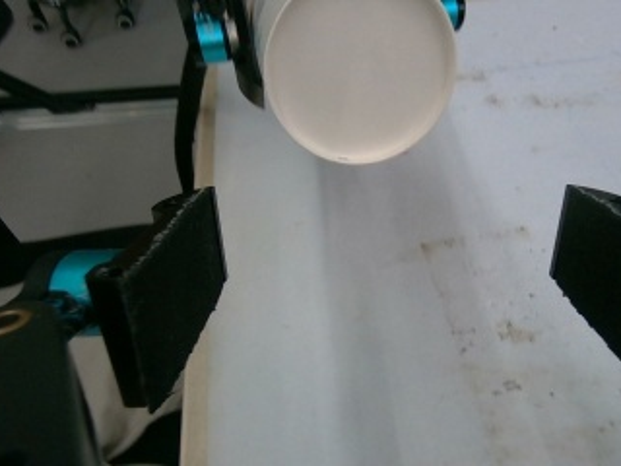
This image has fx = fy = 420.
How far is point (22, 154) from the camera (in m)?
1.277
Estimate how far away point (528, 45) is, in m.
0.425
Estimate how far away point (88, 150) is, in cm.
128.0
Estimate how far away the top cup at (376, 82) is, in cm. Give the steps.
Actual size ≈ 5.3 cm
Endpoints: (264, 82), (453, 82)
Apparent size = 453 − 264 = 189 px
Depth = focal length × actual size ÷ apparent size = 420 × 5.3 ÷ 189 = 11.8 cm
